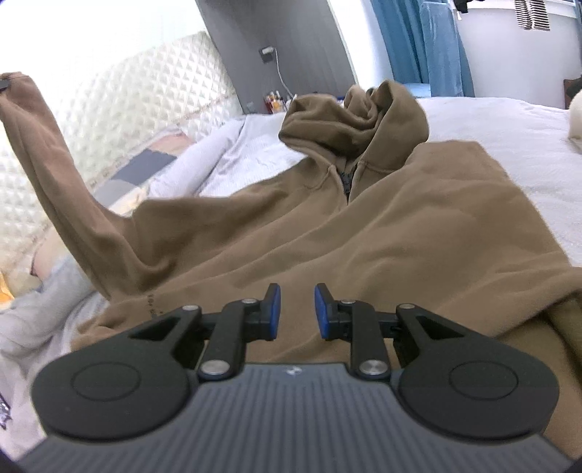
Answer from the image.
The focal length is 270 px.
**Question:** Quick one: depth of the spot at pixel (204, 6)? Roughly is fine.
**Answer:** 97cm

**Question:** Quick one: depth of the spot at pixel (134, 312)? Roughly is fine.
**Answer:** 29cm

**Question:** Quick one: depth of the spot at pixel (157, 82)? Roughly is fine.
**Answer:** 87cm

